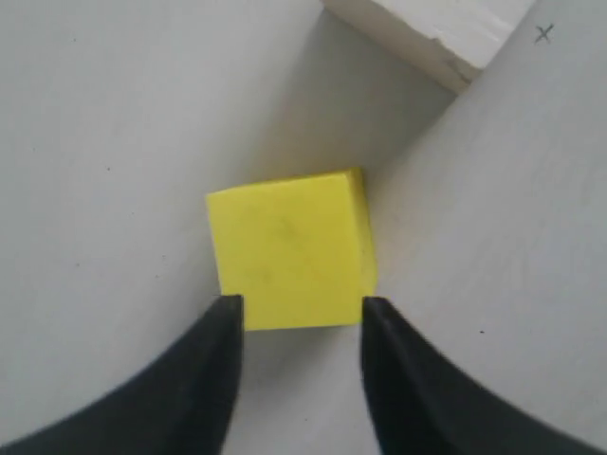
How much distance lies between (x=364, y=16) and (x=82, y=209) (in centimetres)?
19.6

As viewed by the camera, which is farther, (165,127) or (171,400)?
(165,127)

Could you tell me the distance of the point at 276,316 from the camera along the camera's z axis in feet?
0.628

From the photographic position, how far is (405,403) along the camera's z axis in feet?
0.267

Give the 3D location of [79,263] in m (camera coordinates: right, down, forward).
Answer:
(-0.134, 0.034, 0.283)

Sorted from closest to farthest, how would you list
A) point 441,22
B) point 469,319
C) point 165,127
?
1. point 441,22
2. point 469,319
3. point 165,127

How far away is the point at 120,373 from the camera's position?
0.936 ft

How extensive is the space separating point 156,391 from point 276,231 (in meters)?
0.116

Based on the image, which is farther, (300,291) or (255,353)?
(255,353)

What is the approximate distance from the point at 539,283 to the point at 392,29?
0.138m

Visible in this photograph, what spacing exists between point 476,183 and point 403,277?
0.058 metres

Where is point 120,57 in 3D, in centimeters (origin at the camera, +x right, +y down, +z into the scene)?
(-10.0, -8.2, 25.9)

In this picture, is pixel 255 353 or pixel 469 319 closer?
pixel 469 319

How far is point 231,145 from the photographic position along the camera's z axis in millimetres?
251

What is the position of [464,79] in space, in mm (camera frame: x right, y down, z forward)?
(59, -46, 171)

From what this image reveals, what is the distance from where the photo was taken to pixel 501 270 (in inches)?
8.90

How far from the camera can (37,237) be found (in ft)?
0.942

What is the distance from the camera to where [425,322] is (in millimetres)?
238

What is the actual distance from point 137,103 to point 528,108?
0.201m

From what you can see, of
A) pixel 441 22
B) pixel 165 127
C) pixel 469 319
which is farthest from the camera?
pixel 165 127

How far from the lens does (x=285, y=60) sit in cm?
23.8

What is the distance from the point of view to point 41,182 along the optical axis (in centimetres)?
28.2

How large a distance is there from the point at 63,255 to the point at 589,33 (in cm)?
30.0
